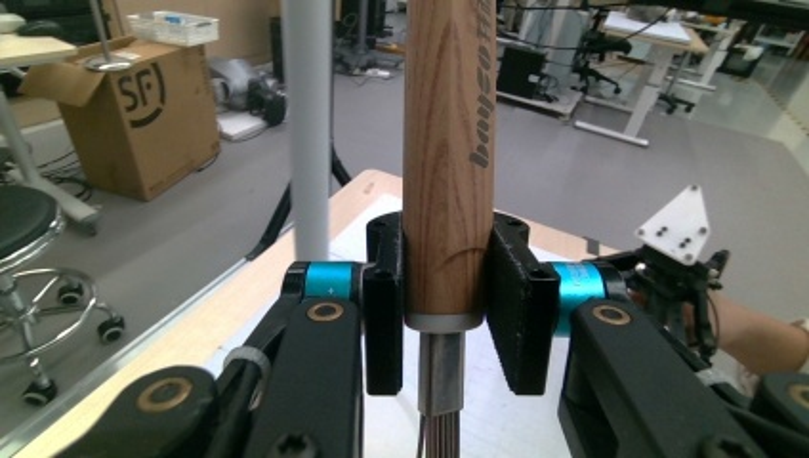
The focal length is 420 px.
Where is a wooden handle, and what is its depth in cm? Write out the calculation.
Position in the image: (451, 75)
Opposite edges: (406, 165), (493, 166)
Apparent size = √((493 − 406)² + (166 − 165)²) = 87 px
Physical size ≈ 2.0 cm
Depth = focal length × physical size / apparent size = 420 × 2.0 / 87 = 9.7 cm
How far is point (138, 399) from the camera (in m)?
0.05
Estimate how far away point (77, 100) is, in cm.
141.6
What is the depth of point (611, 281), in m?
0.08
